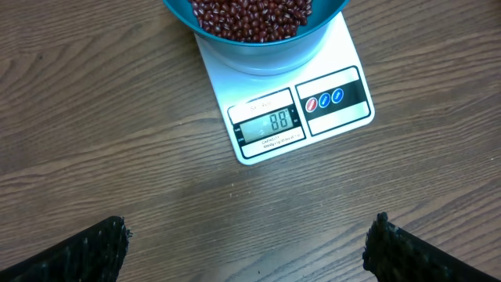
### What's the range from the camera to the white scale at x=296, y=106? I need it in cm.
26.1 centimetres.

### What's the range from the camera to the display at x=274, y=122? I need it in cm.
26.1 centimetres.

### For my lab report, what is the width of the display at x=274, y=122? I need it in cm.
2.0 centimetres.

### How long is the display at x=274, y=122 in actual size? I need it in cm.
5.1 centimetres.

